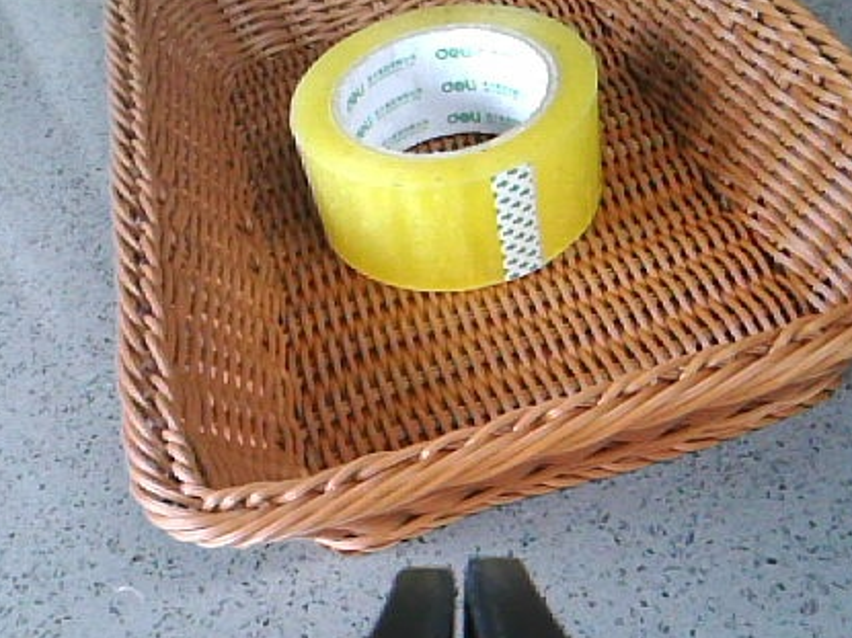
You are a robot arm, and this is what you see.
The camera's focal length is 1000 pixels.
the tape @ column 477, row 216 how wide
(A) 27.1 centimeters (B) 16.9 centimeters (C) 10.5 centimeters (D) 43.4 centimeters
C
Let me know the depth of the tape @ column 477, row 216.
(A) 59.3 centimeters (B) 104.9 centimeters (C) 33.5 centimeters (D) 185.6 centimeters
C
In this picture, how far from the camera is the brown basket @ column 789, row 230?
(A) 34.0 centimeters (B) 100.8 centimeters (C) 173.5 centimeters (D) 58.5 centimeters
A
